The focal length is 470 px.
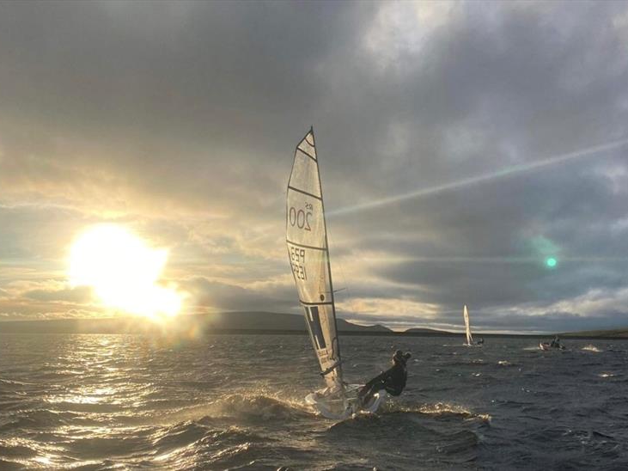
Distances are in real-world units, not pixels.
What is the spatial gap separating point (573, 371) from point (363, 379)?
19845 mm

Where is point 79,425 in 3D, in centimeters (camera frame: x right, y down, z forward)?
(-806, 655, 1624)

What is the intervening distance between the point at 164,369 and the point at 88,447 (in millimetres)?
25640

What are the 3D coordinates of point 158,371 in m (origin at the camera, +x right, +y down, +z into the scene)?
(-11.82, 10.37, 35.88)

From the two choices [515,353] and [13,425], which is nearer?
[13,425]

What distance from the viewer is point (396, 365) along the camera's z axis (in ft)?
61.7

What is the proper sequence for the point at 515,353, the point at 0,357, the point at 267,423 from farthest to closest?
the point at 515,353, the point at 0,357, the point at 267,423

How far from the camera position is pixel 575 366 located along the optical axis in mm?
44042

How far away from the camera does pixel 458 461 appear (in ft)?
40.6

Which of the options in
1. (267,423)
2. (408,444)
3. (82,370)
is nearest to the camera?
(408,444)

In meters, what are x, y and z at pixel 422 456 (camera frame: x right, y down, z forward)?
(2.94, 6.01, 12.75)

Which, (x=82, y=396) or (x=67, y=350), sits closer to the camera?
(x=82, y=396)

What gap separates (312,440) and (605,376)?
98.2 ft

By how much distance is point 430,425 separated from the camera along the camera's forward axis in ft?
54.4

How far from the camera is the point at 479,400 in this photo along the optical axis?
22.5 metres

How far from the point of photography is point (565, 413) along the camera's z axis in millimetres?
19598

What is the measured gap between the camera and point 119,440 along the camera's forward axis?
46.5 ft

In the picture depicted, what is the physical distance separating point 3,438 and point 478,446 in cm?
1409

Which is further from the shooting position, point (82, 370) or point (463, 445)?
point (82, 370)

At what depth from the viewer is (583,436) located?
15.5 metres

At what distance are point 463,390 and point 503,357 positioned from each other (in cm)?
3924

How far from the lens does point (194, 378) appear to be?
1192 inches

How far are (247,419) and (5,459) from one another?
24.6 ft
